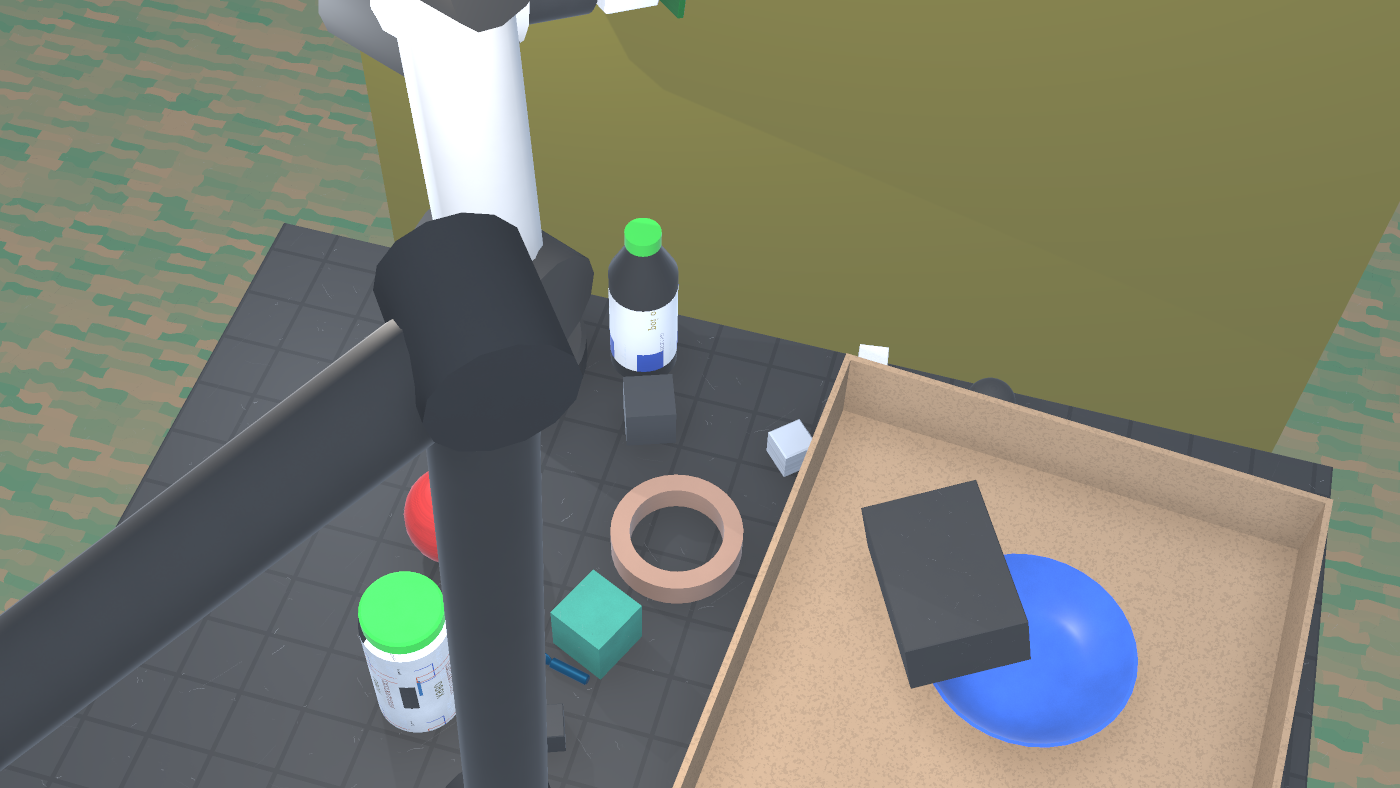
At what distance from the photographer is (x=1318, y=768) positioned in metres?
2.040

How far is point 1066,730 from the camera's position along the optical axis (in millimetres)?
1329

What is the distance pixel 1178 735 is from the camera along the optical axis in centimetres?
134.8

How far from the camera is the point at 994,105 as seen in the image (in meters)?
1.574

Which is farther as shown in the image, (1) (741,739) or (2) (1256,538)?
(2) (1256,538)

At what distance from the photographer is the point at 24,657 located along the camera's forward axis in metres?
0.681

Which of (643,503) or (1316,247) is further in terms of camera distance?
(1316,247)

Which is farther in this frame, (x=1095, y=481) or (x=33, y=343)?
(x=33, y=343)

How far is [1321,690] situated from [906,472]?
2.895 feet

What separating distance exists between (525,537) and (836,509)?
69.0 centimetres

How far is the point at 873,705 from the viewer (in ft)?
4.450

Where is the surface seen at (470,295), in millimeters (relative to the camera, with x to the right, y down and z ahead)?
(-87, -37, 675)

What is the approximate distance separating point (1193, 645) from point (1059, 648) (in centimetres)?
10.7

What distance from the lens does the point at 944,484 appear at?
147.6cm

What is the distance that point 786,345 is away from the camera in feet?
5.120

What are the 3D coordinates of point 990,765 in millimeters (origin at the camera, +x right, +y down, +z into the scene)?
(218, 279, 1330)

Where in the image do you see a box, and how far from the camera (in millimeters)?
(946, 584), 1315 millimeters

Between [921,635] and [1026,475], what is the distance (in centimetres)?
24.8
